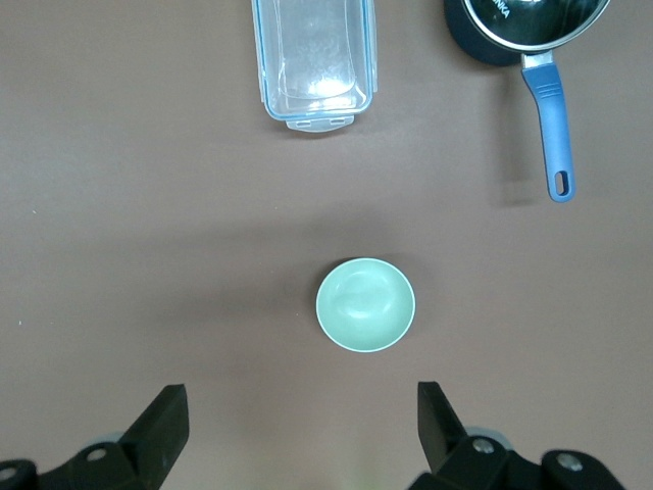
The distance separating the green bowl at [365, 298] from the fingertips is 43.0cm.
